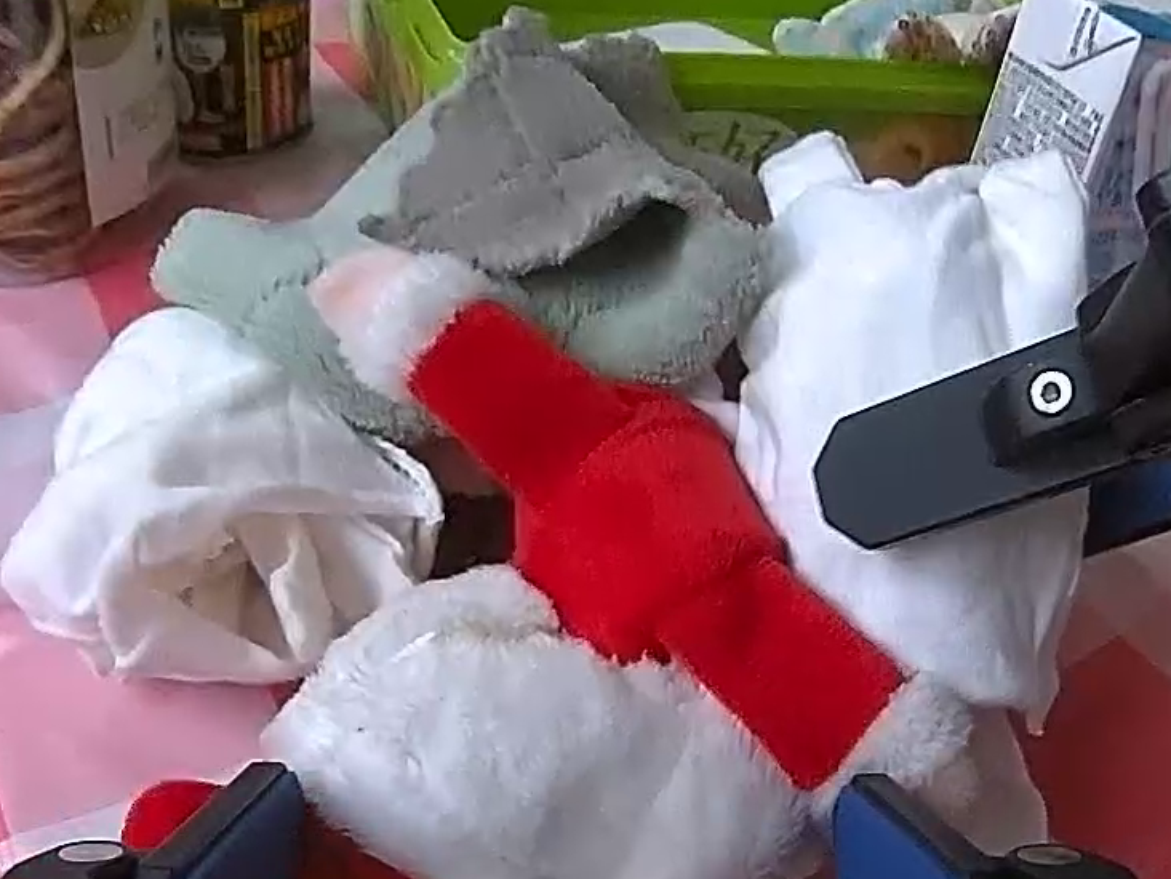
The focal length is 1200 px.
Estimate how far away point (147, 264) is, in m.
0.299
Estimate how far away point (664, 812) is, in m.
0.150
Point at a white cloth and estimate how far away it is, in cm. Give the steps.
Location: (213, 527)
Edge pixels: (120, 672), (311, 396)
Size in pixels = sqrt((311 - 120)**2 + (672 - 396)**2) = 336 px
Actual size ~ 5.5 cm
Depth = focal length * actual size / size in pixels = 1200 * 5.5 / 336 = 19.6 cm
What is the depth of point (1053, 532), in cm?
15.9
